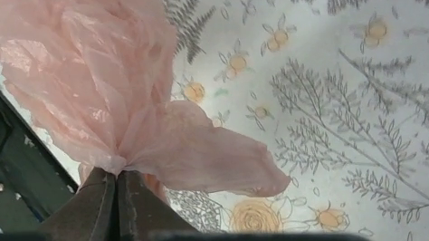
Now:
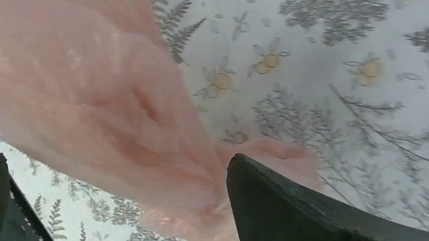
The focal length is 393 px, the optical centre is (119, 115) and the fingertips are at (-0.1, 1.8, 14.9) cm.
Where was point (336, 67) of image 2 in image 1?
[343, 33]
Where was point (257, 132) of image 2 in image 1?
[277, 105]
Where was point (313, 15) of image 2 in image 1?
out of view
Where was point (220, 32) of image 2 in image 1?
[230, 17]
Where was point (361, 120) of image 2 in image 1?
[373, 80]
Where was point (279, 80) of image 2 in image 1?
[290, 54]
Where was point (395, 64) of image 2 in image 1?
[400, 22]
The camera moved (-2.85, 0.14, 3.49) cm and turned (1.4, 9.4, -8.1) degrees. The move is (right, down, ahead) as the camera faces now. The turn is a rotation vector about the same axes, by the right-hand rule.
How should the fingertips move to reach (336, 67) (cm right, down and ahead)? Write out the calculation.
In image 1: (343, 33)
Lens distortion: small
Corrected for the turn = (343, 33) rotated by (-1.4, -9.4, 8.1) degrees = (271, 74)
Shift in x = 271 - 336 = -65 px
Pixels from centre = 271 - 119 = 152 px
Depth = (focal length · move right - pixels from centre · move ahead) / shift = (393 · (-2.85) - 152 · 3.49) / (-65) = (-1120.05 - 530.48) / (-65) = -1650.53 / (-65) = 25.4 cm
Right of the camera = (x - centre x) · depth / focal length = (336 - 119) · 25.4 / 393 = 14.0 cm
Down from the camera = (y - centre y) · depth / focal length = (67 - 115) · 25.4 / 393 = -3.1 cm
Offset = (right, down, depth) - fingertips = (14.0, -3.1, 25.4) - (-0.1, 1.8, 14.9) = (14.1, -4.9, 10.5) cm
Between the fingers? no
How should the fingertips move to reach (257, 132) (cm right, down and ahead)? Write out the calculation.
In image 1: (277, 105)
Lens distortion: small
Corrected for the turn = (277, 105) rotated by (-1.4, -9.4, 8.1) degrees = (206, 132)
Shift in x = 206 - 257 = -51 px
Pixels from centre = 206 - 119 = 87 px
Depth = (focal length · move right - pixels from centre · move ahead) / shift = (393 · (-2.85) - 87 · 3.49) / (-51) = (-1120.05 - 303.63) / (-51) = -1423.68 / (-51) = 27.9 cm
Right of the camera = (x - centre x) · depth / focal length = (257 - 119) · 27.9 / 393 = 9.8 cm
Down from the camera = (y - centre y) · depth / focal length = (132 - 115) · 27.9 / 393 = 1.2 cm
Offset = (right, down, depth) - fingertips = (9.8, 1.2, 27.9) - (-0.1, 1.8, 14.9) = (9.9, -0.6, 13.0) cm
Between the fingers? no
